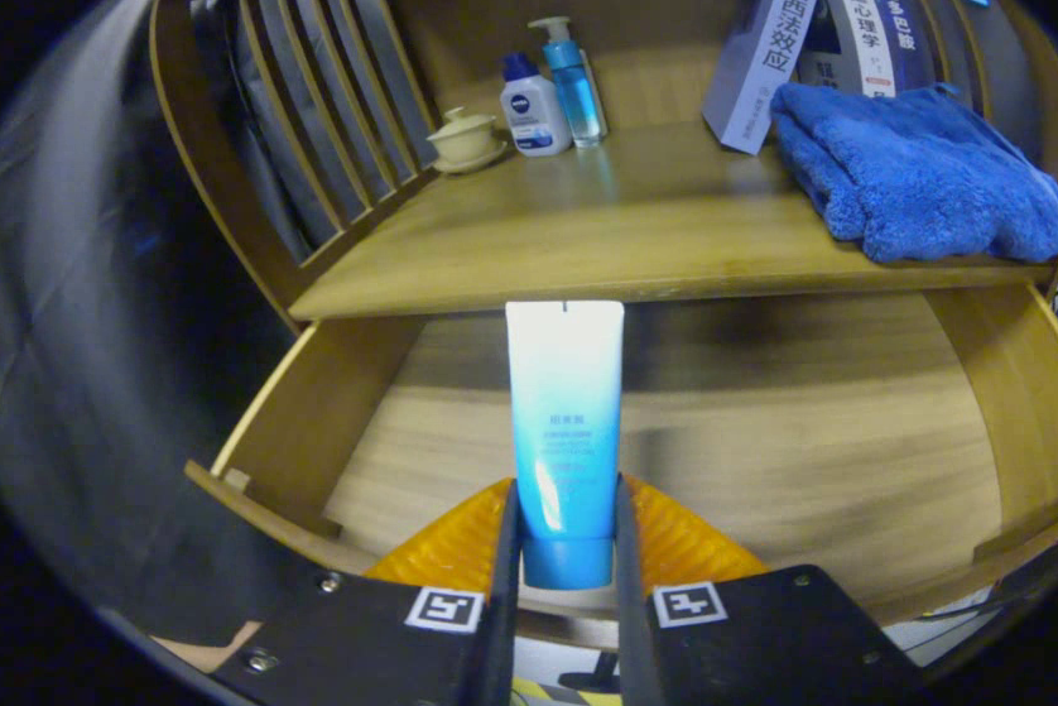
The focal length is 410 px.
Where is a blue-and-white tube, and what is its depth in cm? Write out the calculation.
Position in the image: (564, 414)
Edge pixels: (514, 445), (618, 445)
Size in pixels = 618 − 514 = 104 px
Actual size ≈ 3.2 cm
Depth = focal length × actual size / size in pixels = 410 × 3.2 / 104 = 12.6 cm
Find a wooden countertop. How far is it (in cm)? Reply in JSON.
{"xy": [585, 239], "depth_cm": 23.0}
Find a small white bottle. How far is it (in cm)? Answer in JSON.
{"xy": [533, 109], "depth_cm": 35.3}
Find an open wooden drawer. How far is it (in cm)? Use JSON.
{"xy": [787, 452], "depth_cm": 20.7}
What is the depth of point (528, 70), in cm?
32.4
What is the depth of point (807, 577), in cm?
6.1
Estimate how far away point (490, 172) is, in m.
0.40
